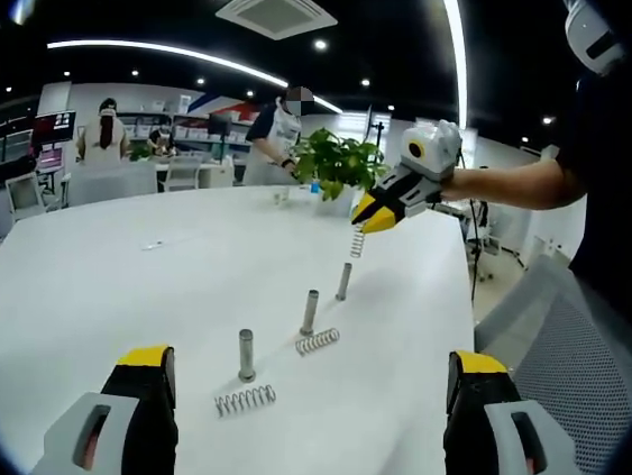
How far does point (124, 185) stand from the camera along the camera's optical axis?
840 mm

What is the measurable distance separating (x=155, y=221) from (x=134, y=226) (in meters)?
0.07

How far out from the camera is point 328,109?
5120mm

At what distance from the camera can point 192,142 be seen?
4.25 metres

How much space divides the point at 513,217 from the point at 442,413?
5.43 meters

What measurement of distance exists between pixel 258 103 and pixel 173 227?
576.0 cm

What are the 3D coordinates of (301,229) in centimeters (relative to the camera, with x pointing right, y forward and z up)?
(-4.2, 67.3, 2.2)

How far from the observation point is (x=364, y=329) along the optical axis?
28.6 cm

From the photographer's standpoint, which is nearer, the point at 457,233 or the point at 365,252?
the point at 365,252

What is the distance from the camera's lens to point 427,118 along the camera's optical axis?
4209 millimetres

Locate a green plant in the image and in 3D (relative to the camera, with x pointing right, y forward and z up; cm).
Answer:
(339, 161), at (8.6, 83.5, 27.9)

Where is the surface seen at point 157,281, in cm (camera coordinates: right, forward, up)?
(-24.4, 30.3, -6.6)

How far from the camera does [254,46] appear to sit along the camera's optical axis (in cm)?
295.2

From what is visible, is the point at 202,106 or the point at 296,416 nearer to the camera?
the point at 296,416

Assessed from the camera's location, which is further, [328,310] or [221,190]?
[221,190]

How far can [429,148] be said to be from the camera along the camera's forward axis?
267 mm

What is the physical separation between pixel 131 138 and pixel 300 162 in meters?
4.36

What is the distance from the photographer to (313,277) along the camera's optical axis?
40.7 centimetres
